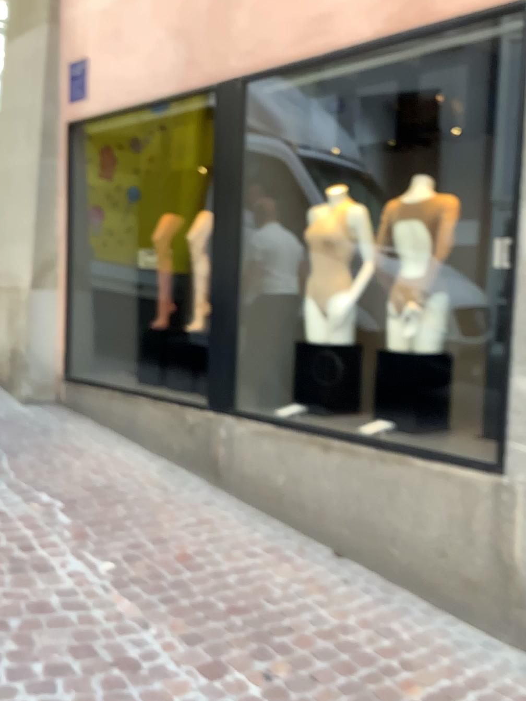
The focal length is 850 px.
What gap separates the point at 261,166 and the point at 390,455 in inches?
73.9

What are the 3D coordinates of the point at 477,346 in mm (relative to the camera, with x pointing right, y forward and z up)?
(1101, 4310, 22)

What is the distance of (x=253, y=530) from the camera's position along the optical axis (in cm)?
418

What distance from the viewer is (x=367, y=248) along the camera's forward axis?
465cm

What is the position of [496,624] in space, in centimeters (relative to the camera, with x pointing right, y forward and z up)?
(92, 328, -108)

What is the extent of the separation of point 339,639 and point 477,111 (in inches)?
107

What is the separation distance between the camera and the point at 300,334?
4.81 m

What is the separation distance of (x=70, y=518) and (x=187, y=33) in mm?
2805

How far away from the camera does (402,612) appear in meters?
3.43

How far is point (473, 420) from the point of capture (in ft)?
14.4

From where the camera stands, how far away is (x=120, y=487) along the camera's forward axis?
15.1 feet

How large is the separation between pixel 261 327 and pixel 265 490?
0.97 metres

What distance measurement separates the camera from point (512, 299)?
11.0 feet

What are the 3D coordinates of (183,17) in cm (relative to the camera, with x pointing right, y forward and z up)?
(-46, 497, 193)

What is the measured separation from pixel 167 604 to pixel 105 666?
0.53 m

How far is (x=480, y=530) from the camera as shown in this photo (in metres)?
3.36

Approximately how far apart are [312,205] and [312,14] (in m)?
1.01

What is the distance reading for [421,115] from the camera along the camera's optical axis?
14.6ft
